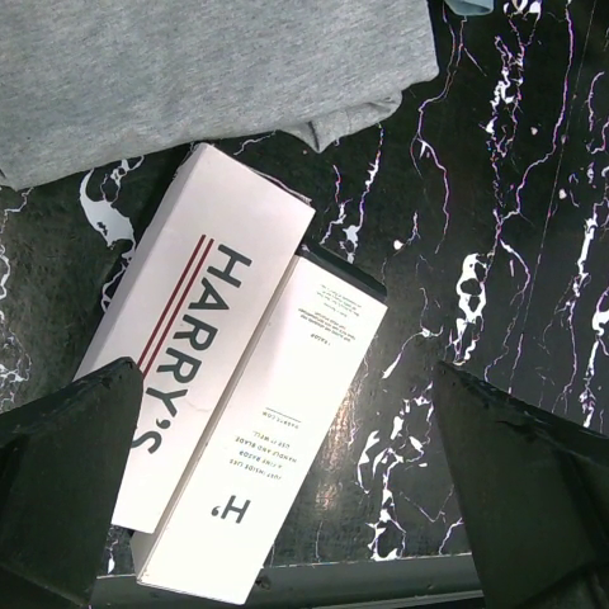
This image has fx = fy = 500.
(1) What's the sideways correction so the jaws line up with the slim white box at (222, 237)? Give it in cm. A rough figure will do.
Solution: Something like 3 cm to the left.
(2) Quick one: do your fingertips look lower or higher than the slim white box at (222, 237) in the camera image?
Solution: In the camera image, the fingertips appear lower than the slim white box at (222, 237).
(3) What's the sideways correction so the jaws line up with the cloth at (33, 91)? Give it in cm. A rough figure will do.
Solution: Something like 10 cm to the left.
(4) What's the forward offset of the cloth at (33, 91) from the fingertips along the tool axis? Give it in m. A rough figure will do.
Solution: Approximately 0.10 m.
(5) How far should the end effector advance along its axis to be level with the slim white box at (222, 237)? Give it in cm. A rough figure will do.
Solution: Around 8 cm forward.
